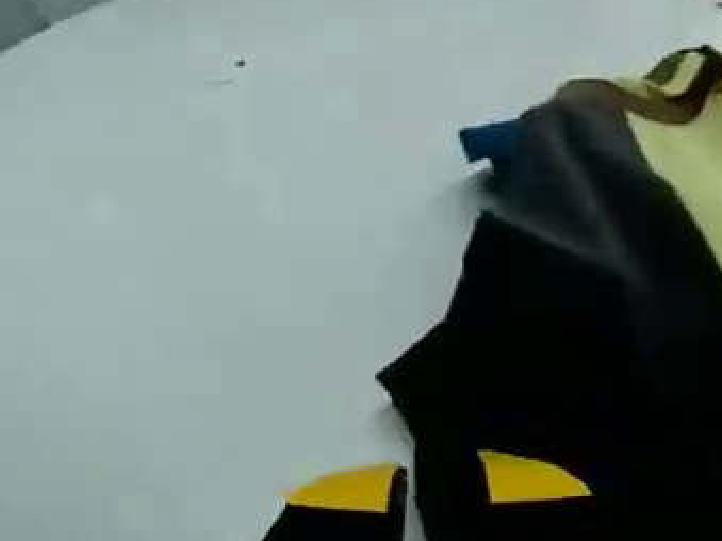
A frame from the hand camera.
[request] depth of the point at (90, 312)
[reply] approx. 17.4 centimetres
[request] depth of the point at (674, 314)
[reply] approx. 10.7 centimetres
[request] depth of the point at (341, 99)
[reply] approx. 28.2 centimetres
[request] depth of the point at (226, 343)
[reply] approx. 16.2 centimetres
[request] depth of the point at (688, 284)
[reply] approx. 11.0 centimetres
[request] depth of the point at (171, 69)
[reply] approx. 34.6 centimetres
